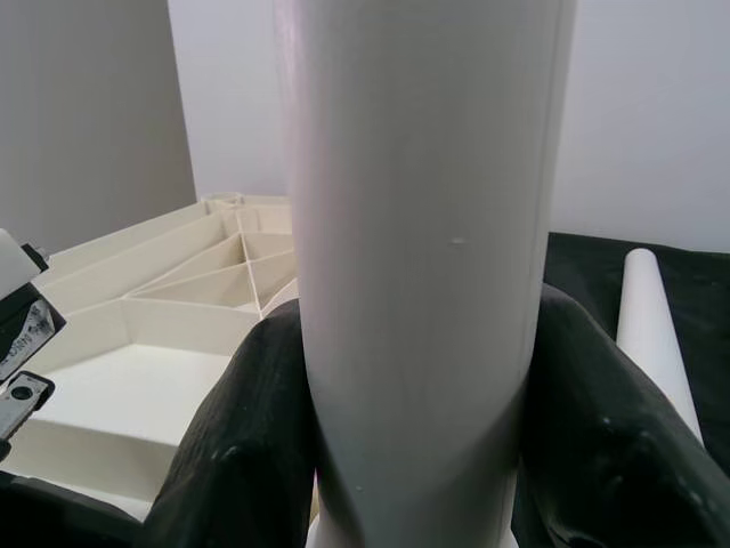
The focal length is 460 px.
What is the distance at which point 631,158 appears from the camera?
0.45m

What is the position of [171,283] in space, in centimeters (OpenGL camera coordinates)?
(-14.2, -1.1, -33.4)

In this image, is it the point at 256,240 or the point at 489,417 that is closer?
the point at 489,417

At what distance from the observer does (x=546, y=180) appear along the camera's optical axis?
5.8 centimetres

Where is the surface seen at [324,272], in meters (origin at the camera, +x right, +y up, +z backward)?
(-0.006, -0.001, -0.060)

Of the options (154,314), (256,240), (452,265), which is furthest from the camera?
(256,240)

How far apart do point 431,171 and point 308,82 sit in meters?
0.02

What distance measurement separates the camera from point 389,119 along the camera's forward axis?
5.3 cm

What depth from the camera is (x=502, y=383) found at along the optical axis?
0.06 meters

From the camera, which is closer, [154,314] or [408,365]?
[408,365]

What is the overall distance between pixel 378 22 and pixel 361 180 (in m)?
0.02

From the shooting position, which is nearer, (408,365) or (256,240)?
(408,365)

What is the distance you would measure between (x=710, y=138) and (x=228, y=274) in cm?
43.5

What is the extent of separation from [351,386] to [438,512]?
0.02 metres

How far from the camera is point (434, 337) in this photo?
0.187 feet

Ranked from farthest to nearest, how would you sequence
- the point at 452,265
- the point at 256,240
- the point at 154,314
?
the point at 256,240 → the point at 154,314 → the point at 452,265

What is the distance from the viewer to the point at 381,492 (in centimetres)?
6.5

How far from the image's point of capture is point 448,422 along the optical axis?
6.1cm

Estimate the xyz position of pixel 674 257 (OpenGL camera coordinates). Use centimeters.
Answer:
(28.9, 1.0, -43.5)

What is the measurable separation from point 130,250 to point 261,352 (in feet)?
1.19

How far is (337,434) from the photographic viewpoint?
0.07 metres

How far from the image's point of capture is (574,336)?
0.06m

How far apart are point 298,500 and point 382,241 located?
0.04 metres
